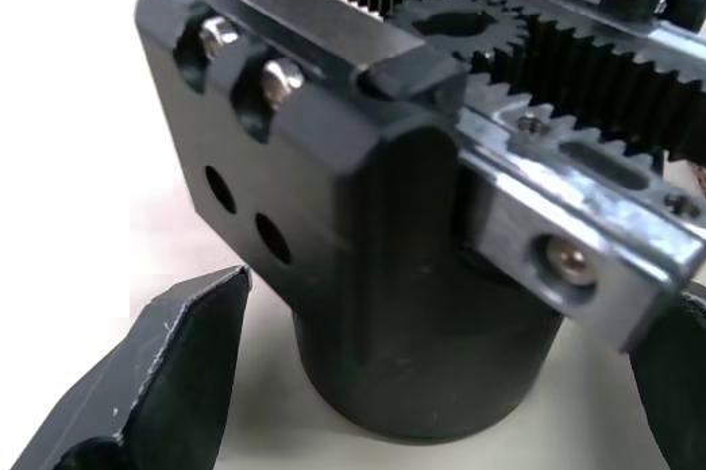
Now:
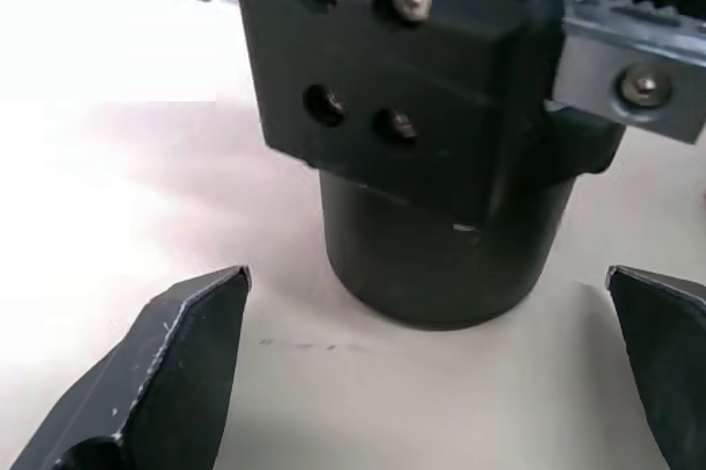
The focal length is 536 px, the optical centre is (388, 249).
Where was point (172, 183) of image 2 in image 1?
[174, 212]
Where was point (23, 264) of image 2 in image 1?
[32, 321]
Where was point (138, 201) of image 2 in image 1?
[143, 236]
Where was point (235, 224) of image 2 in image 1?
hidden
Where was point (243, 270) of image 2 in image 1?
on the gripper
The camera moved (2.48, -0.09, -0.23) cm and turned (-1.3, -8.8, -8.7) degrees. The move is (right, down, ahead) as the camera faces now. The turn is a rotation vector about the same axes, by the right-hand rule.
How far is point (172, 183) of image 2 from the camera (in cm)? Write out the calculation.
Match in image 1: (174, 212)
Lens distortion: small
Without the rotation = (174, 212) rotated by (1.3, 8.8, 8.7) degrees = (272, 177)
Parallax in x = 272 - 172 = 100 px
Pixels from centre = 272 - 388 = -116 px
Depth = (focal length * move right - pixels from centre * move ahead) / parallax = (536 * 2.48 - (-116) * (-0.23)) / 100 = (1329.28 - 26.68) / 100 = 1302.6 / 100 = 13.0 cm
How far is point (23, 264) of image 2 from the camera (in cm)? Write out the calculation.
Match in image 1: (32, 321)
Lens distortion: small
Without the rotation = (32, 321) rotated by (1.3, 8.8, 8.7) degrees = (136, 259)
Parallax in x = 136 - 23 = 113 px
Pixels from centre = 136 - 388 = -252 px
Depth = (focal length * move right - pixels from centre * move ahead) / parallax = (536 * 2.48 - (-252) * (-0.23)) / 113 = (1329.28 - 57.96) / 113 = 1271.32 / 113 = 11.3 cm
